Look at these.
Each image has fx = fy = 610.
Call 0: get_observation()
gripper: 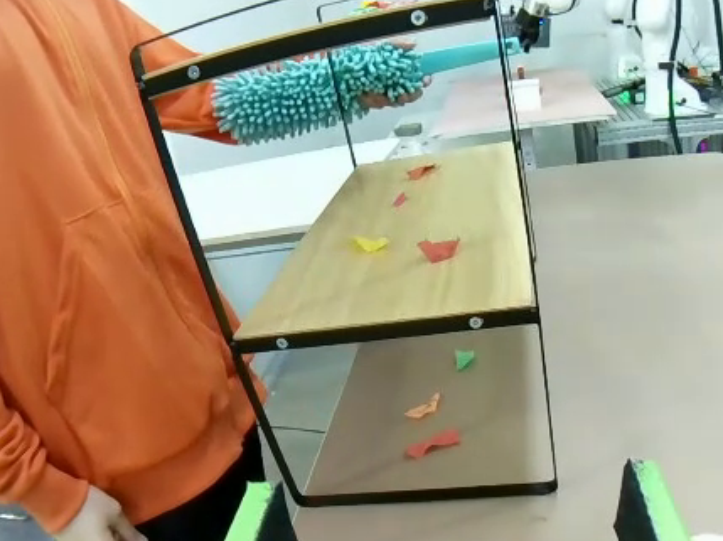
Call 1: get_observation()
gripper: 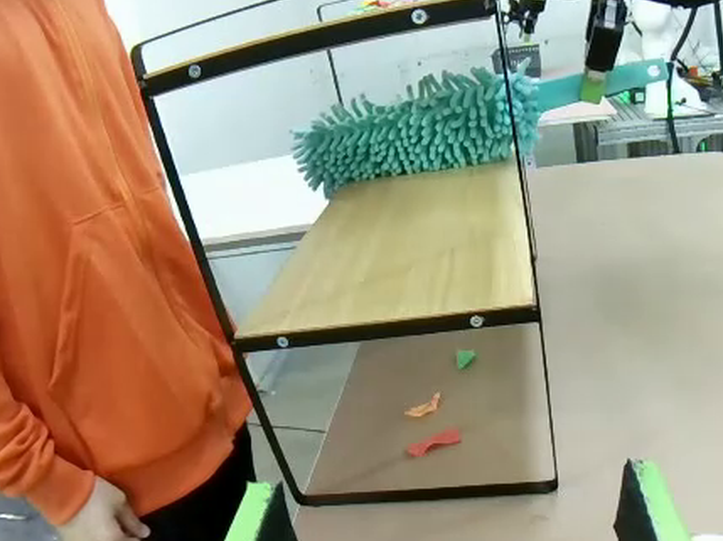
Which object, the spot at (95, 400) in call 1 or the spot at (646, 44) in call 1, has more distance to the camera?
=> The spot at (646, 44) in call 1.
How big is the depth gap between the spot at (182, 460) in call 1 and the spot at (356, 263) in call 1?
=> 21.1 centimeters.
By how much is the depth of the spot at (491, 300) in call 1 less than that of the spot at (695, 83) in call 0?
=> 160.7 centimeters.
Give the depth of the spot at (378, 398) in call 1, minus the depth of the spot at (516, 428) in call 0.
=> 8.6 centimeters.
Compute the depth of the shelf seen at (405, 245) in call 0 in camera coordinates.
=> 47.5 centimeters.
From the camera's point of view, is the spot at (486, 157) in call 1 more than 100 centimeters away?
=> Nope.
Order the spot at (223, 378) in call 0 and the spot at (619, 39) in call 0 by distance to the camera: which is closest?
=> The spot at (223, 378) in call 0.
